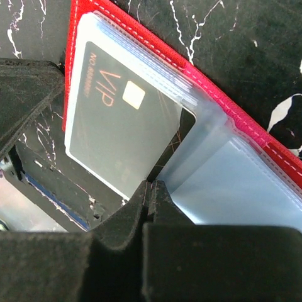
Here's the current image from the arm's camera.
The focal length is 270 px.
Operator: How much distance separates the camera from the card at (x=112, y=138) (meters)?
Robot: 0.140 meters.
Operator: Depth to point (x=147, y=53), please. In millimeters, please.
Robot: 108 millimeters.
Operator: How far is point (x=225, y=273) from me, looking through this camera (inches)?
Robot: 1.2 inches.
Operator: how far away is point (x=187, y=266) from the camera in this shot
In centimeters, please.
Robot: 3.0 centimeters.
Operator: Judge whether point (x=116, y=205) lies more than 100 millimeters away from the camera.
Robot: Yes.
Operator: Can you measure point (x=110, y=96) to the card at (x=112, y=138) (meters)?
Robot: 0.026 meters.
